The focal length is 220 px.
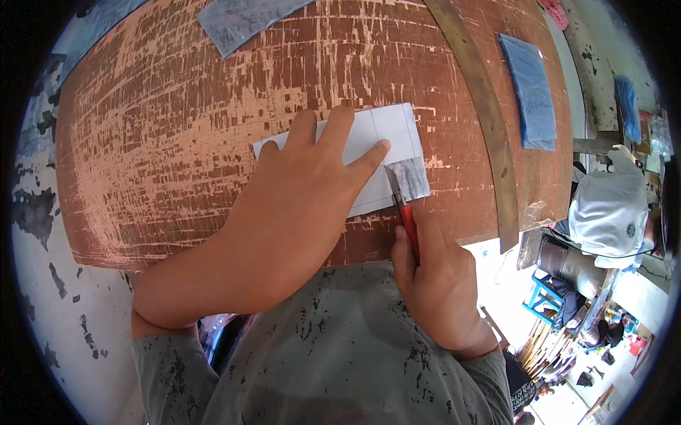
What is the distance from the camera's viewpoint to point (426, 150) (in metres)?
0.23

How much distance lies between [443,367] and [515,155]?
30.2 cm

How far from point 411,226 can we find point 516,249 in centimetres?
175.9

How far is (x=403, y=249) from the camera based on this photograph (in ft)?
0.68

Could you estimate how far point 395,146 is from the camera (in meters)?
0.22

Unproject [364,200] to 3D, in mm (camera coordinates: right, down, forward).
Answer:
(19, -11, 233)

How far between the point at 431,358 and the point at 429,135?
0.860 feet

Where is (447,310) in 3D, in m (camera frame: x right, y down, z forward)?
(0.091, 0.090, 0.165)

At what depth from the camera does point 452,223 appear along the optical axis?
0.851ft

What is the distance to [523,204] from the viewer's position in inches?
10.49

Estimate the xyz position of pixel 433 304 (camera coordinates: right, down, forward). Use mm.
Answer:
(75, 81, 166)

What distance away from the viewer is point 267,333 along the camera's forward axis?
23.9cm

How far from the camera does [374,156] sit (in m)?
0.19

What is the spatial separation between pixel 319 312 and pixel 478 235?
0.801 ft

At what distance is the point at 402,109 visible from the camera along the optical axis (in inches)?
8.22

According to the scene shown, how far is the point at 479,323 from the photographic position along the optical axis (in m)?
0.19
